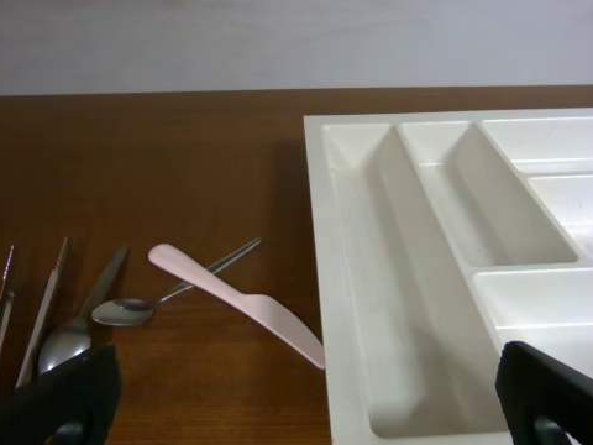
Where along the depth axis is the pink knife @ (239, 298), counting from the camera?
29.9 cm

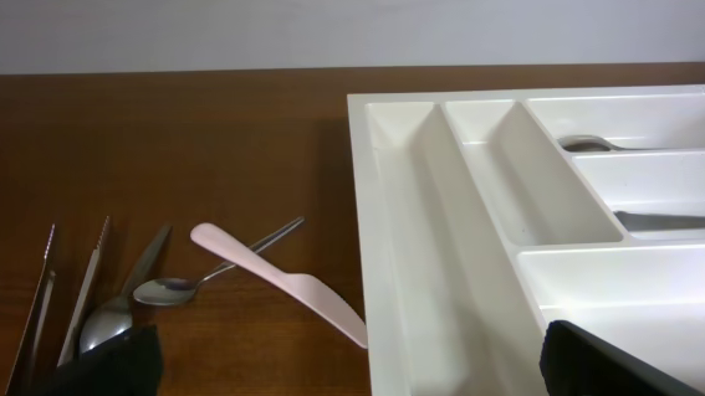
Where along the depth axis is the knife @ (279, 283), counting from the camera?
29.4 cm

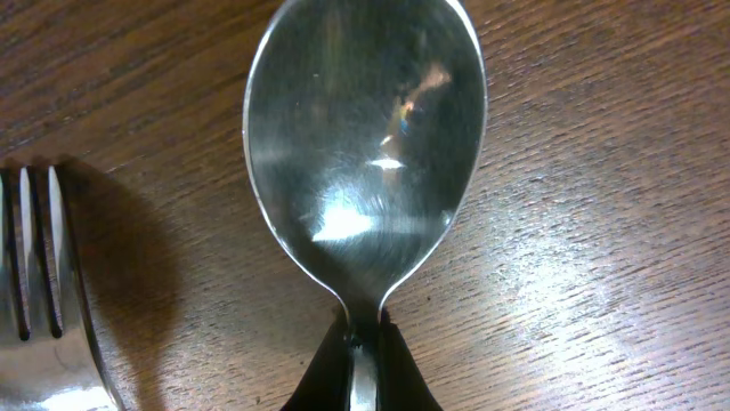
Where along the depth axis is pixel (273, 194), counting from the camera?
7.8 cm

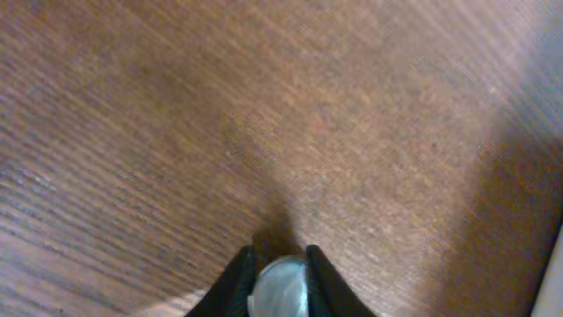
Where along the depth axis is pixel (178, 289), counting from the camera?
9.3 cm

